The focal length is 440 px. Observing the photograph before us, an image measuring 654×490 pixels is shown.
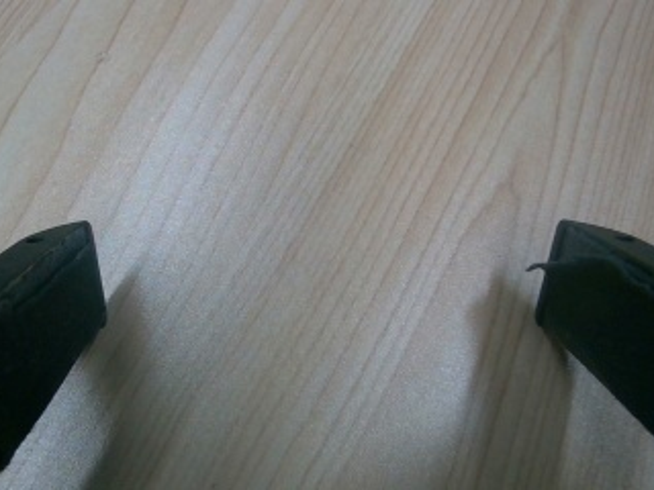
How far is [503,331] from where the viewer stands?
103 millimetres

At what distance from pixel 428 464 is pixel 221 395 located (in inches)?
1.75

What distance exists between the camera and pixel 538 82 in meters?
0.13

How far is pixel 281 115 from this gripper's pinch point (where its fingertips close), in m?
0.04

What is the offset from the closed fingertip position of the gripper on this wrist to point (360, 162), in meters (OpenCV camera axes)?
(0.008, -0.028, 0.002)

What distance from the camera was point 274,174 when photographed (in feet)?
0.37

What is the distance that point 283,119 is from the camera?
0.12m

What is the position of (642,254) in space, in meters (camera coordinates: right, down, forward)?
(0.050, 0.001, 0.074)

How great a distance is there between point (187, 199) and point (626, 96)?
12.2cm

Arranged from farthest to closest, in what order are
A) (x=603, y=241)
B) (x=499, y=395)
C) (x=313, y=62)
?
(x=313, y=62), (x=499, y=395), (x=603, y=241)

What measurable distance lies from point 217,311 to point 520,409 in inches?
2.69

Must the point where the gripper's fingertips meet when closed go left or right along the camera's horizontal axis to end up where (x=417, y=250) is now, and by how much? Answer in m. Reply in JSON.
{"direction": "right", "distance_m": 0.021}

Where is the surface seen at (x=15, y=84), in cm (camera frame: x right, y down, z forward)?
(-8.7, -4.5, 11.5)

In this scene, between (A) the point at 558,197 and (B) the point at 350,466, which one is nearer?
(B) the point at 350,466

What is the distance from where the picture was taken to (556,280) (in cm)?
8.7

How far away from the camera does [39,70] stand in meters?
0.12

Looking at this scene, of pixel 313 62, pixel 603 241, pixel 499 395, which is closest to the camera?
pixel 603 241

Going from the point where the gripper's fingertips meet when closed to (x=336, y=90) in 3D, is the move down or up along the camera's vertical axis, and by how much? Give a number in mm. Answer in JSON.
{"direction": "up", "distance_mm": 49}

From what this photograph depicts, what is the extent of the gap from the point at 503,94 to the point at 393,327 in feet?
0.24

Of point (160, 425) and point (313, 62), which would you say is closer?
point (160, 425)

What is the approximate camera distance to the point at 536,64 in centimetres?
13.2

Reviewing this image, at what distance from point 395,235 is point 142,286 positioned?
0.199ft

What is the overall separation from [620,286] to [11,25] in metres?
0.17

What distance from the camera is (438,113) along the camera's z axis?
0.405 ft

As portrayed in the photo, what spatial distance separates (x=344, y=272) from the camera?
10.4cm

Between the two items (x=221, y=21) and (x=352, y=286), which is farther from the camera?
(x=221, y=21)

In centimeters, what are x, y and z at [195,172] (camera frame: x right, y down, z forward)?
(-3.4, -1.8, 11.0)
